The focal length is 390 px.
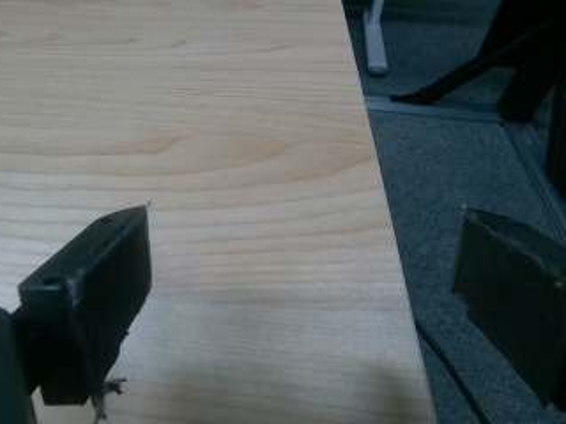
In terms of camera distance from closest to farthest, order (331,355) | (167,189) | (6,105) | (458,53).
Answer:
(331,355), (167,189), (6,105), (458,53)

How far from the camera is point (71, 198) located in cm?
15.6

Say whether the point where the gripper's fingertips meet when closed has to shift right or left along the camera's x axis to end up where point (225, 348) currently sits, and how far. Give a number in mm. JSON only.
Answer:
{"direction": "left", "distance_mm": 21}

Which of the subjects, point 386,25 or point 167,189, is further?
point 386,25

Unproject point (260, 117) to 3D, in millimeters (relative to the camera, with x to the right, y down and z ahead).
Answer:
(-12, -50, 201)

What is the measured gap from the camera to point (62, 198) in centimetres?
15.5

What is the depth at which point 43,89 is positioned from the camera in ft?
0.664

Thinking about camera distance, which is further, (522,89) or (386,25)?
(386,25)

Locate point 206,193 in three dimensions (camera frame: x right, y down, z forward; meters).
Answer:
(-0.033, -0.008, 0.165)

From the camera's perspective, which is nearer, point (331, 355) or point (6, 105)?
point (331, 355)

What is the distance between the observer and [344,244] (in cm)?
15.4

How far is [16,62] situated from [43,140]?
0.268 ft

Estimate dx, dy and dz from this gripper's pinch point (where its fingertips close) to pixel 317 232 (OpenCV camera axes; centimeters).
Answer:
(1.1, 0.0, 4.5)

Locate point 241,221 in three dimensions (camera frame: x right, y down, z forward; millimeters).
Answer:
(-17, 4, 157)

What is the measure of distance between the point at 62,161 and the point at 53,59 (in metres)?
0.097

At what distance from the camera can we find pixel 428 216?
968 millimetres

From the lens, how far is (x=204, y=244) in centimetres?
14.8

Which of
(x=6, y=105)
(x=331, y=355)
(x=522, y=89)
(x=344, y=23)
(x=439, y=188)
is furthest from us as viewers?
(x=522, y=89)

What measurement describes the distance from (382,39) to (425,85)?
33.6 centimetres

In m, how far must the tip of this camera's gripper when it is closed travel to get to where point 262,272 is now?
0.035

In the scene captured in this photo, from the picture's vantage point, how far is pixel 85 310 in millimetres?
64

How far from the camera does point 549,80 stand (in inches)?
43.22

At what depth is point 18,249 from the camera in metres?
0.138

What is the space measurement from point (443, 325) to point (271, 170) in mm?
739

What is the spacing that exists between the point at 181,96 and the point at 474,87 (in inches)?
56.17

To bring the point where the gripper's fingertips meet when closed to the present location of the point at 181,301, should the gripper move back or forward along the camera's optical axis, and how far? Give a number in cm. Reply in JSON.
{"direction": "forward", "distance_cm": 1.9}

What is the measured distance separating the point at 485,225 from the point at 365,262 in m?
0.067
